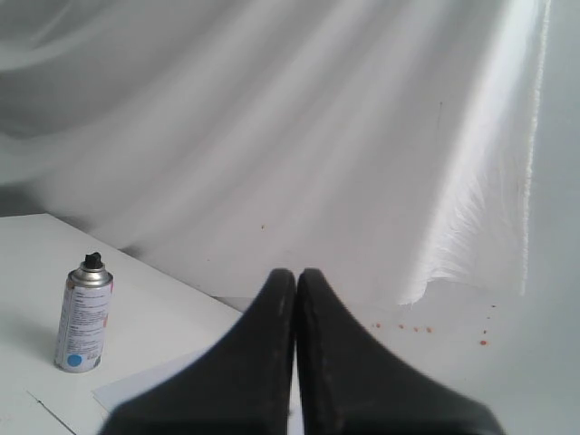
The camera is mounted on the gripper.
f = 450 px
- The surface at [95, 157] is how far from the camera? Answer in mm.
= 1049
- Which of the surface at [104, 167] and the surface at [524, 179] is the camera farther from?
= surface at [104, 167]
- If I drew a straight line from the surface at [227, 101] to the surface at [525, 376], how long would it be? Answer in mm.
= 662
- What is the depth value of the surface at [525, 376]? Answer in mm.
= 650
